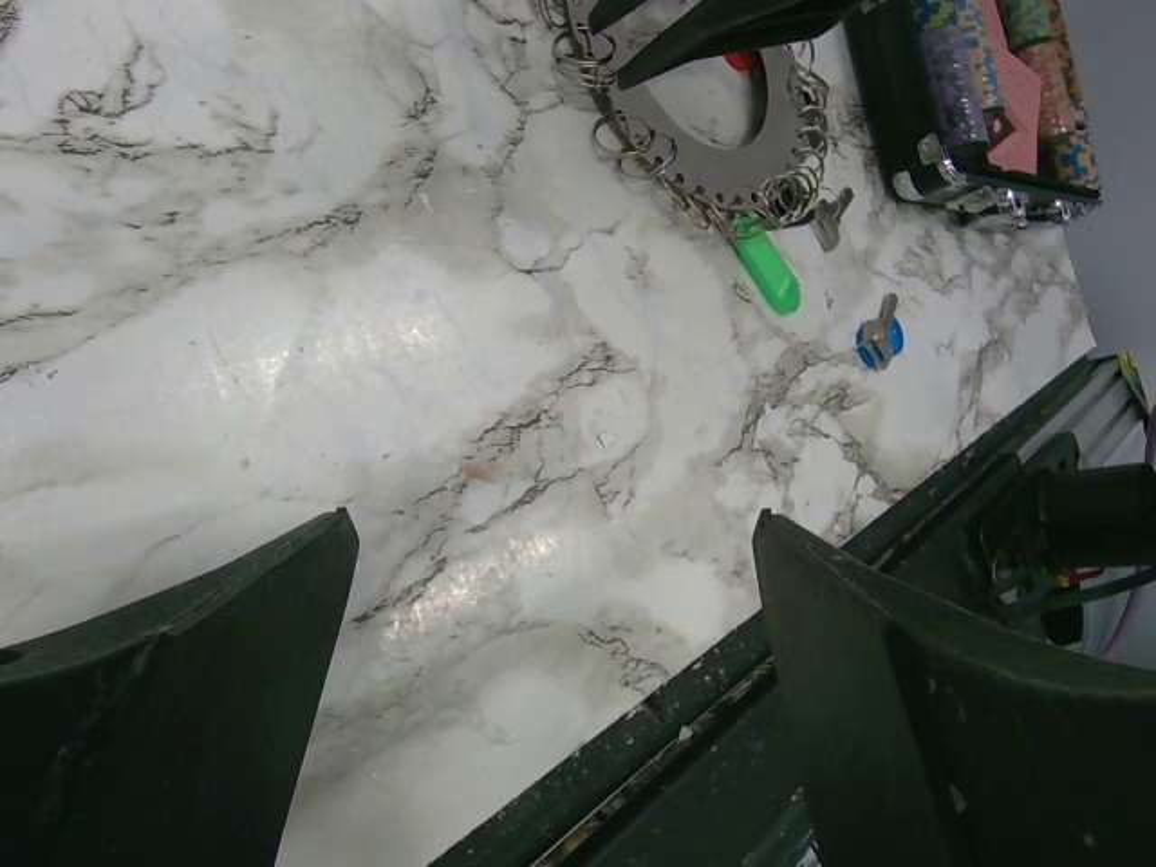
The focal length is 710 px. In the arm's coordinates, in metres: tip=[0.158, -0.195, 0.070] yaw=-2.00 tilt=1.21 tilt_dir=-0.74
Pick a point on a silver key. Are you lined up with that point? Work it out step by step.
Silver key: at (828, 212)
Where the gripper would land if lowered straight down: (423, 549)
Gap right in the picture: about 0.212 m
Gap up in the picture: about 0.179 m
Picture right, in the arm's axes = (cos(yaw), sin(yaw)) = (cos(-2.00), sin(-2.00)) = (-0.416, -0.909)
Picture up, in the arm's axes = (-sin(yaw), cos(yaw)) = (0.909, -0.416)
Move = gap right * picture right + gap up * picture up = 0.212 * (-0.416, -0.909) + 0.179 * (0.909, -0.416) = (0.075, -0.267) m
Goal = tip + move = (0.158, -0.195) + (0.075, -0.267) = (0.233, -0.462) m
Distance to move = sqrt(0.075^2 + (-0.267)^2) = 0.277 m
Lined up (within 0.02 m)? 0.277 >= 0.02, so no
